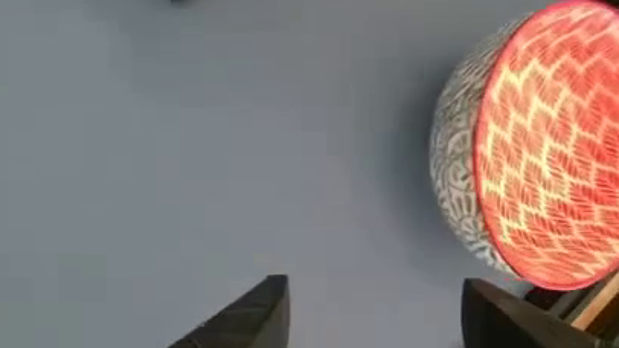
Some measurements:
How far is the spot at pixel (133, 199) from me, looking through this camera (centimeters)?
15.8 cm
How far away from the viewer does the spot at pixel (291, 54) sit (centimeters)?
18.1 cm
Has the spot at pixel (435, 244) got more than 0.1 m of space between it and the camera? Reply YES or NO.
YES
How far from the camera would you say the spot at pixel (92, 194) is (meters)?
0.153 m
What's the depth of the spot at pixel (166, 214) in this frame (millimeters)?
162 mm
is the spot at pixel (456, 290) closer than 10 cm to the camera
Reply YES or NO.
NO
